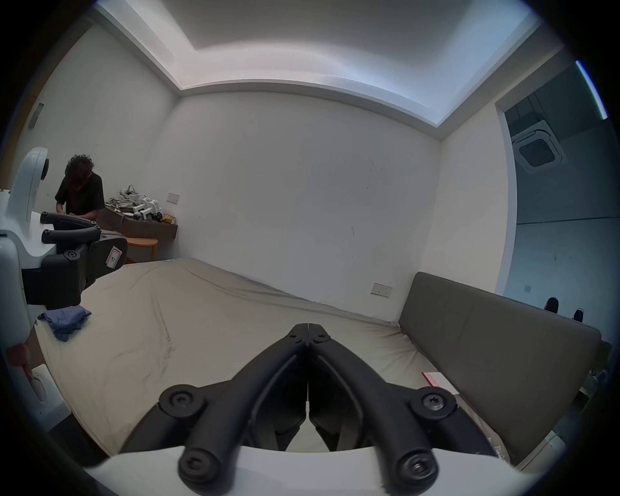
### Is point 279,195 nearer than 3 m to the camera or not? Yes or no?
Yes.

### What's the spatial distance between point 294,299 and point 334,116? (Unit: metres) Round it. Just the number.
1.7

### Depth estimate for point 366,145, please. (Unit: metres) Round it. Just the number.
1.4

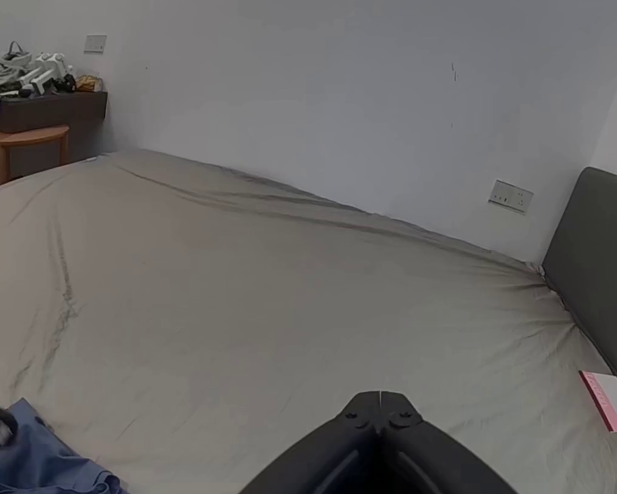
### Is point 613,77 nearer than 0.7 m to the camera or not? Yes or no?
No.

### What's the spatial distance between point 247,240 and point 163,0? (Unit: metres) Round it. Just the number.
1.3

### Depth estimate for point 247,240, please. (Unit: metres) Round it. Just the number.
1.0

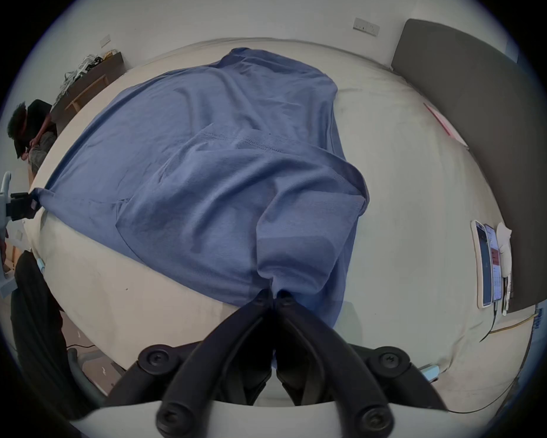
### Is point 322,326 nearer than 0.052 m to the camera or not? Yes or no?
No.

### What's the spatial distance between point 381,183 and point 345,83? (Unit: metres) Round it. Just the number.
0.3

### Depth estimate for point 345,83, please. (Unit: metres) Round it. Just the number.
0.3

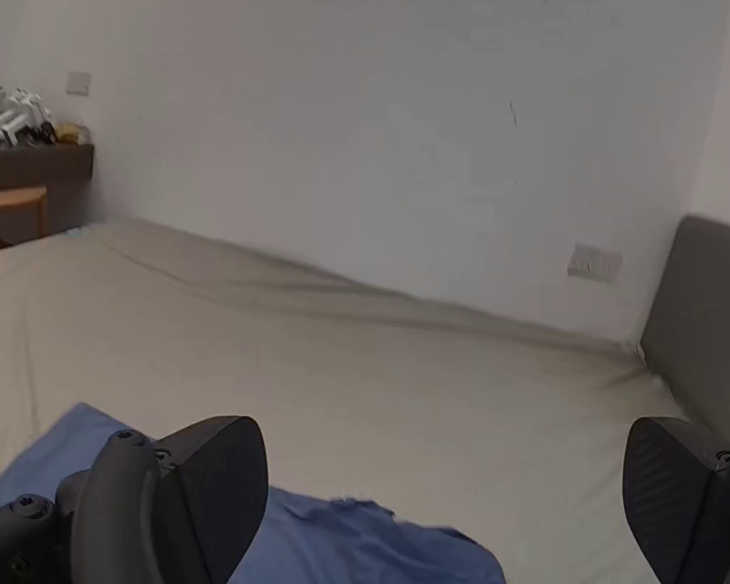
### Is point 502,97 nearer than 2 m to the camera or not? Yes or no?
Yes.

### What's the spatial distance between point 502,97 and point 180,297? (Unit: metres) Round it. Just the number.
1.1

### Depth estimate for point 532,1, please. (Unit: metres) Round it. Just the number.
1.0

